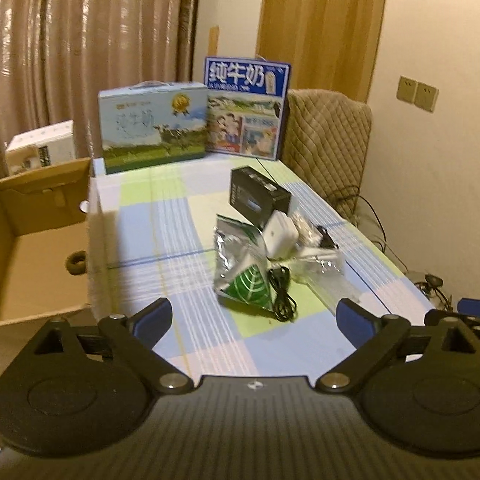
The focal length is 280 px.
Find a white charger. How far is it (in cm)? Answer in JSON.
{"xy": [281, 234], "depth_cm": 42.5}
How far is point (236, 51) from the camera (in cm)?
78.5
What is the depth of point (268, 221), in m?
0.477
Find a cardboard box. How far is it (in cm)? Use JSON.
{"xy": [150, 122], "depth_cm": 59.2}
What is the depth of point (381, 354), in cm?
6.9
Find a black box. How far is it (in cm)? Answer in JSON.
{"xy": [254, 195], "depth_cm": 48.6}
